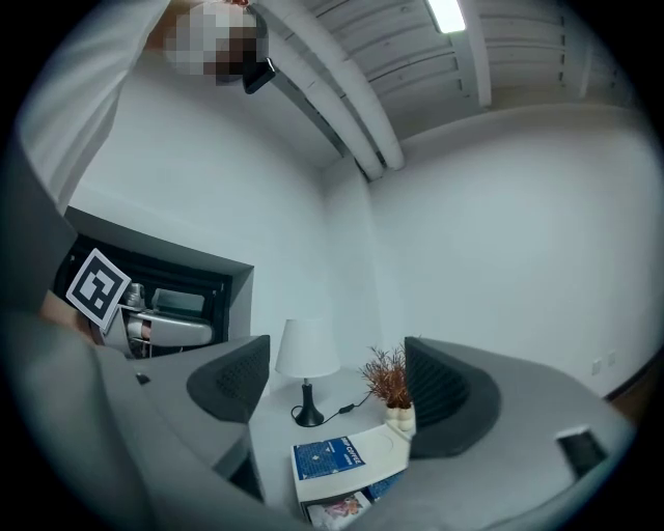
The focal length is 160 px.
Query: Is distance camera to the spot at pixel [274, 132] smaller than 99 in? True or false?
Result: True
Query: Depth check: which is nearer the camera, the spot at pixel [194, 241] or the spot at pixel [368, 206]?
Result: The spot at pixel [194, 241]
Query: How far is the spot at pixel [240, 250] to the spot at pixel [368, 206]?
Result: 39.2 in
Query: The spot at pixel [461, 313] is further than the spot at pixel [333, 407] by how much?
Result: 13.2 in
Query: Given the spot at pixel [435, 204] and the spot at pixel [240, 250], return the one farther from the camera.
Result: The spot at pixel [435, 204]
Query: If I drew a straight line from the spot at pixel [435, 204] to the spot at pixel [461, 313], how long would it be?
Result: 31.0 in
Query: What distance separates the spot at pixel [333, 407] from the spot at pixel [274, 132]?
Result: 71.7 in
